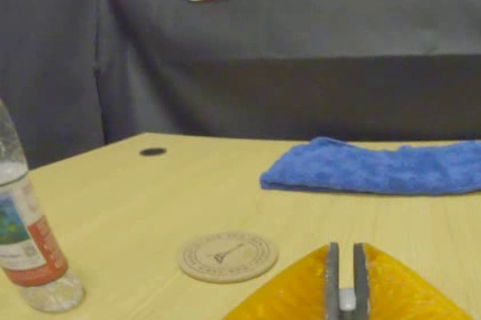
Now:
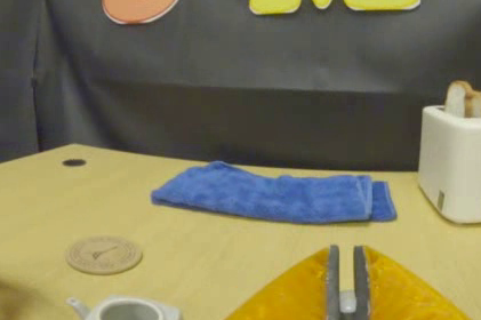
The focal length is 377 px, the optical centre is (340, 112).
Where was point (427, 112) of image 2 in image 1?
out of view
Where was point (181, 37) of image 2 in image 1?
[266, 9]
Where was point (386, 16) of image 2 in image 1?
out of view
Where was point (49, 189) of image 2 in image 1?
[129, 183]
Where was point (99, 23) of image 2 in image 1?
[170, 2]
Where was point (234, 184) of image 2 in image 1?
[354, 159]
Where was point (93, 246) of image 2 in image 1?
[209, 236]
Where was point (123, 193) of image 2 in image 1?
[217, 181]
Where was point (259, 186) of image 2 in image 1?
[384, 159]
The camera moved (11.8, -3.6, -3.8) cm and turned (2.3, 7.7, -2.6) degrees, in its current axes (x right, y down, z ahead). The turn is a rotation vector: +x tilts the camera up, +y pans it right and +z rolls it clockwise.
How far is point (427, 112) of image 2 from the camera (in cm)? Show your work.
In image 1: out of view, so can't triangulate
Depth ≈ 64.5 cm
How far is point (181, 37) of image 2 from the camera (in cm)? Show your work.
In image 1: (266, 9)
Lens distortion: too large to triangulate
Depth ≈ 81.5 cm
